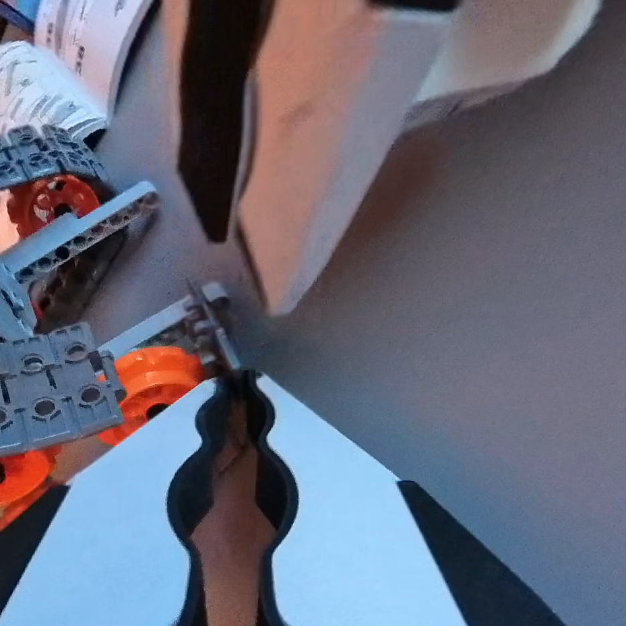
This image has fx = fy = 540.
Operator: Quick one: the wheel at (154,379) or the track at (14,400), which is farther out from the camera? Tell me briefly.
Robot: The wheel is further.
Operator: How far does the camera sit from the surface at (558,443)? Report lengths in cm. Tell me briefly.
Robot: Somewhere near 11.6 cm.
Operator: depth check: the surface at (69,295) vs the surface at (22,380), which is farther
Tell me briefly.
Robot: The surface at (69,295) is further away.
